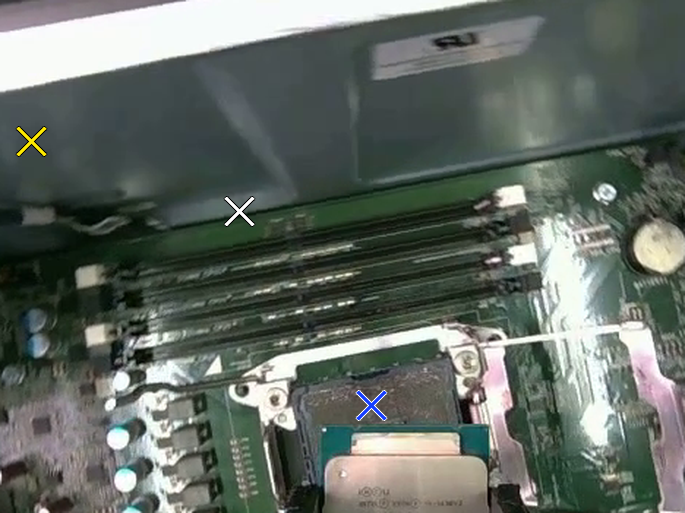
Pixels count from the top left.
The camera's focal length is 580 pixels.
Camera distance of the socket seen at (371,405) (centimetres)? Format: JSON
{"result_cm": 20.8}

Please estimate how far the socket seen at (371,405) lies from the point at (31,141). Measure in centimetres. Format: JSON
{"result_cm": 13.8}

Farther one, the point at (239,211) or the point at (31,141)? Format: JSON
{"result": "point at (239,211)"}

